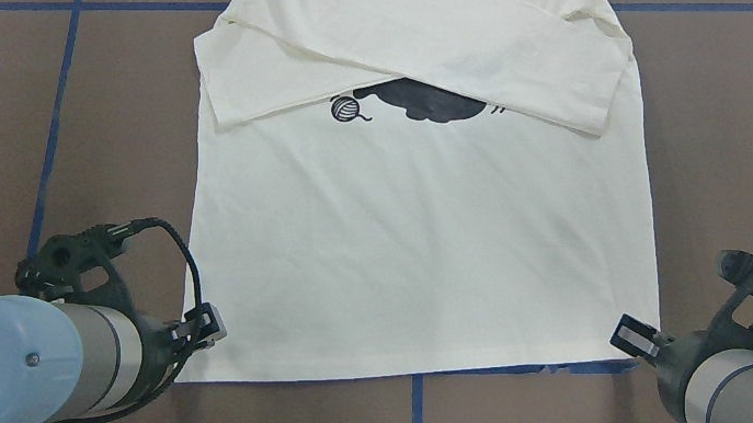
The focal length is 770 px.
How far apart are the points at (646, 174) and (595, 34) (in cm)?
18.2
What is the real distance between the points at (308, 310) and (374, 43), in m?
0.302
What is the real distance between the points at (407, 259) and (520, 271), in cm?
11.7
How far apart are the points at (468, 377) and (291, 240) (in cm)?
22.8
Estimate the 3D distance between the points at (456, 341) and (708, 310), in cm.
26.0
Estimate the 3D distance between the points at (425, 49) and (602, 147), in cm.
22.4
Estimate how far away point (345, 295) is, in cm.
78.0
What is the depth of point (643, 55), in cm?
88.0
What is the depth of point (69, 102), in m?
0.853
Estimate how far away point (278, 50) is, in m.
0.878
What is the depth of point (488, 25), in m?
0.883
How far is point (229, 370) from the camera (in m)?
0.753
